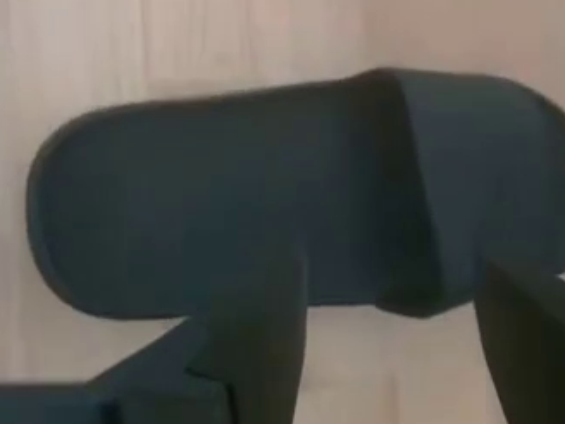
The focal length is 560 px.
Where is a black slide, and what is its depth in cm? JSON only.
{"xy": [384, 166], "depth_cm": 19.9}
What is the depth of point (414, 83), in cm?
19.3
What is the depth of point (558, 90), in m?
0.286
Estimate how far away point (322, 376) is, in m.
0.235
